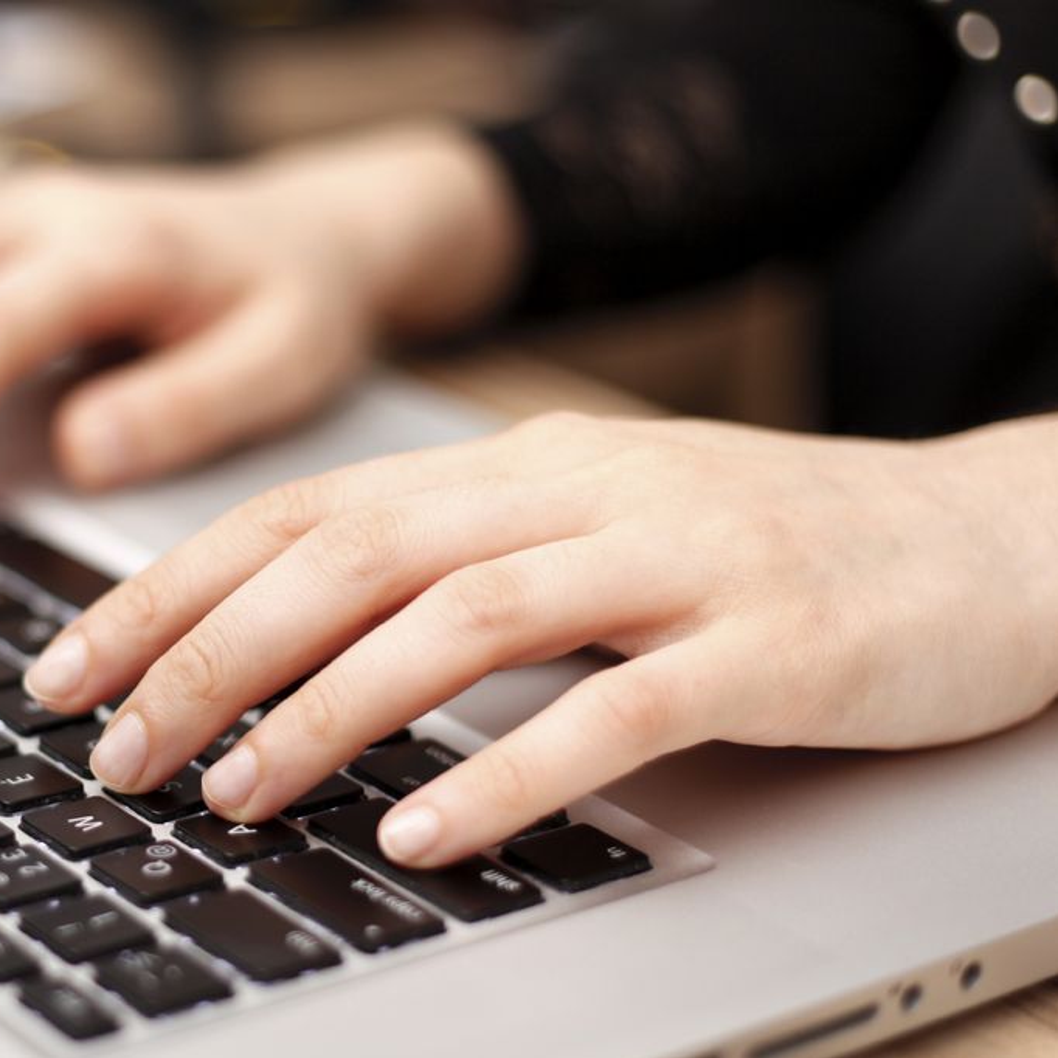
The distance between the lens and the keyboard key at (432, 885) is 45 cm.
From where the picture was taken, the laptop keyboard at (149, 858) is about 46 cm away.
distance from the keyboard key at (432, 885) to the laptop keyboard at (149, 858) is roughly 4 cm
